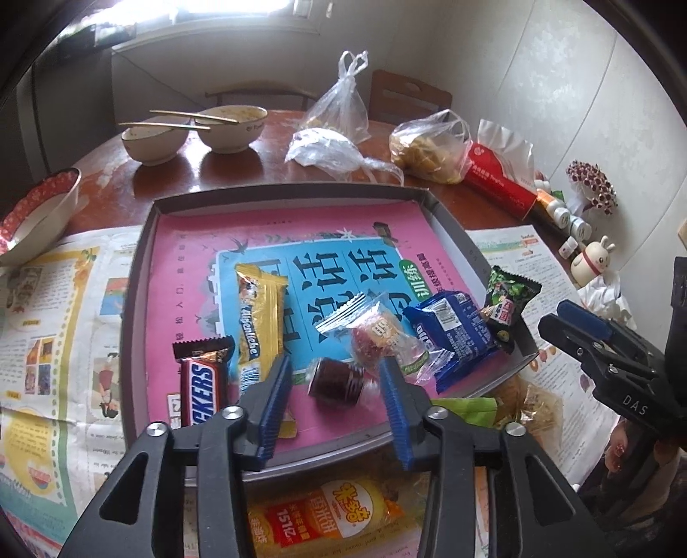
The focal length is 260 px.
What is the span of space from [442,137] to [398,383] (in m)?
0.435

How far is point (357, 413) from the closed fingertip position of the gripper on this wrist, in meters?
0.050

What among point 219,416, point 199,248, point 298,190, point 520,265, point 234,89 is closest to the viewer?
point 219,416

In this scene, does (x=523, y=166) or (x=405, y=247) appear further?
(x=523, y=166)

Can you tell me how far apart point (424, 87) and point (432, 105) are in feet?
0.324

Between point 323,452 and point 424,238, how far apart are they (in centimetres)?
22.9

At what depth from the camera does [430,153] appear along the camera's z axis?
0.373 m

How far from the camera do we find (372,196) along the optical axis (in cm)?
28.0

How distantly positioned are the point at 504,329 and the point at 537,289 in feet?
0.164

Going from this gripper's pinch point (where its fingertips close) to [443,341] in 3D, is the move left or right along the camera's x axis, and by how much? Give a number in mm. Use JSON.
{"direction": "right", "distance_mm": 75}

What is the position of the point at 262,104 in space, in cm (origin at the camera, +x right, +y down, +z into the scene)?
(-33.8, -84.0, 92.3)

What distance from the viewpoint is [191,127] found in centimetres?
25.0

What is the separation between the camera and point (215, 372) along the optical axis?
0.135m

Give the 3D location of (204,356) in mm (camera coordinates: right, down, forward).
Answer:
(-79, 36, 139)

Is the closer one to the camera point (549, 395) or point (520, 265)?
point (549, 395)

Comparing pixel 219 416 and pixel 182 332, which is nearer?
pixel 219 416

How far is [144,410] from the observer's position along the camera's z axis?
117 millimetres

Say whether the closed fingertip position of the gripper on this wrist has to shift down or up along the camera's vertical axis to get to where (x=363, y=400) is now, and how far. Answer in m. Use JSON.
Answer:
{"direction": "down", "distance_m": 0.034}

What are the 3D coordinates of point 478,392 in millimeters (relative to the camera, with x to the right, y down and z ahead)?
(97, 69, 157)

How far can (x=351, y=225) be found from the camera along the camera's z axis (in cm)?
26.3

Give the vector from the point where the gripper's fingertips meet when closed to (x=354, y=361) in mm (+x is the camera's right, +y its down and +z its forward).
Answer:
(11, 8, 34)

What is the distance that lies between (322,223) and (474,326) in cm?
16.8

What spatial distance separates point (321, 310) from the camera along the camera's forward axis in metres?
0.196

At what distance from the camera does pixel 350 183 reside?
0.260m

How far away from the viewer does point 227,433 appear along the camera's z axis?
2.65 inches

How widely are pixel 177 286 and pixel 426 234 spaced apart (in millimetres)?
248

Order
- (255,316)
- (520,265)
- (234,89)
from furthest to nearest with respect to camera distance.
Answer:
1. (234,89)
2. (520,265)
3. (255,316)
